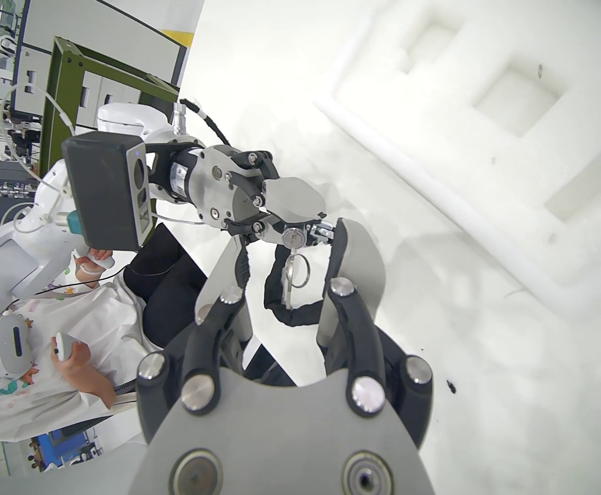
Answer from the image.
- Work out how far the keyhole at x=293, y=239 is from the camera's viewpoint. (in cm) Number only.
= 17.3
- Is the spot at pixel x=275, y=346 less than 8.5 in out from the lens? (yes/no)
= no
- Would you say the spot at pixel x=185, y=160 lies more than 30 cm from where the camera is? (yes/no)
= no
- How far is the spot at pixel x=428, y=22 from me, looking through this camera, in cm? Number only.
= 18.5
